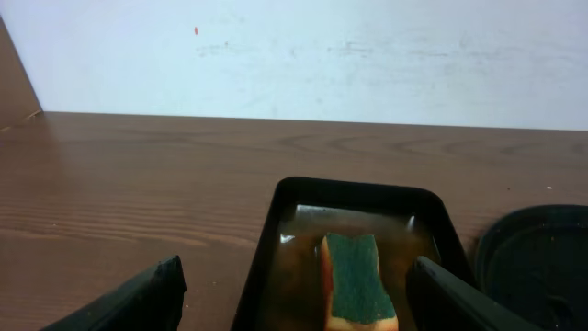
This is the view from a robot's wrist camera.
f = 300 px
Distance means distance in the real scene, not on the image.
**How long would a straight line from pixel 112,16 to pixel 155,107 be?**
16.6 cm

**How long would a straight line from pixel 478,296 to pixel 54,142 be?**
63.1 cm

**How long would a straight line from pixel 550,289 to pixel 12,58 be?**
86.4 cm

